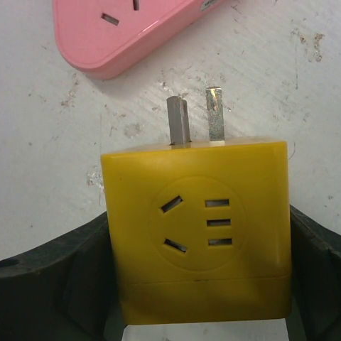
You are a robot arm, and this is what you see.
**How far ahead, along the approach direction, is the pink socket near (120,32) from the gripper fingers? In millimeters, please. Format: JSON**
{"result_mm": 51}

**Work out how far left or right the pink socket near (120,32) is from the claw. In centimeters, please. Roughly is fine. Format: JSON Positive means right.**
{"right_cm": -4}

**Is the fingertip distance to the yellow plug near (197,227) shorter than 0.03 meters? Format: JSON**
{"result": false}

